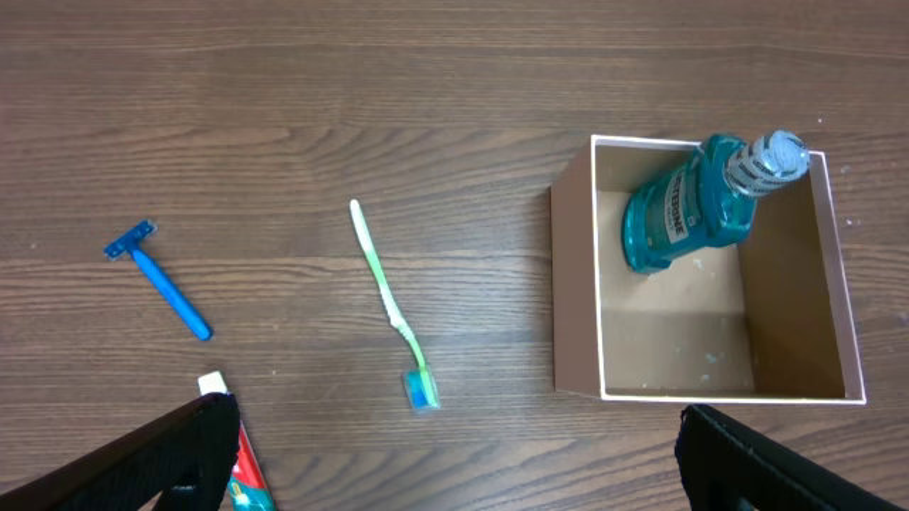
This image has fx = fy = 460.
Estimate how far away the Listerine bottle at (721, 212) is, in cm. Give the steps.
Physical size ~ 6.3 cm
Endpoints: (686, 163), (742, 240)
Size in the image = sqrt((742 - 686)**2 + (240 - 163)**2) = 95 px
Distance from the camera = focal length * physical size / size in the image = 460 * 6.3 / 95 = 30.5 cm
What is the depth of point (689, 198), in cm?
31.2
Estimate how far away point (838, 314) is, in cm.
32.8
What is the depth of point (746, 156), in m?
0.266
